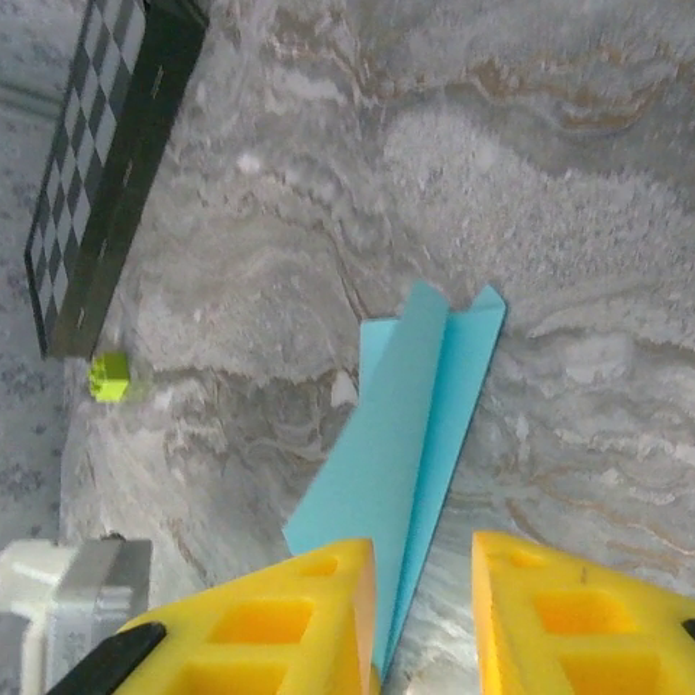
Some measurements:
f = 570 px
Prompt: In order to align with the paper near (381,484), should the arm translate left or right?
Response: Left

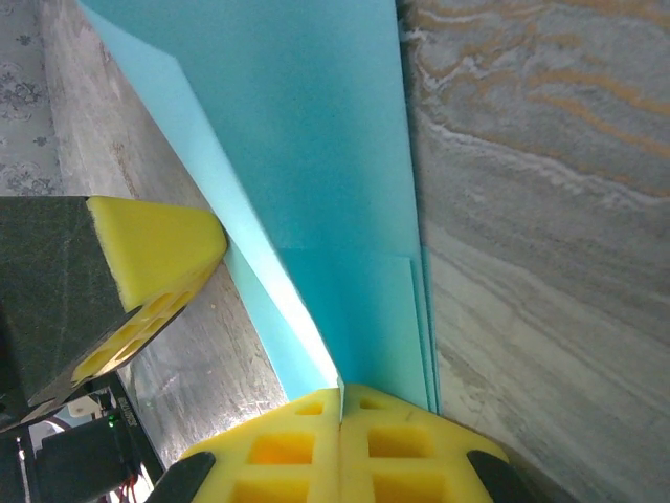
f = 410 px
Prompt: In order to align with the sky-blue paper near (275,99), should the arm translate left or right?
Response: Left

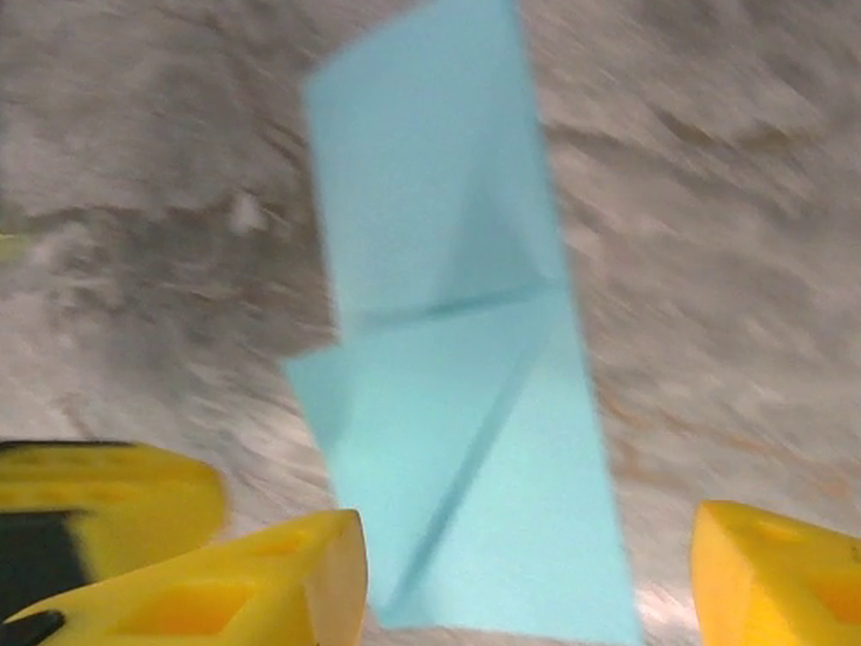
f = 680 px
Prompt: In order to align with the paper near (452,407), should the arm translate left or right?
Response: Left

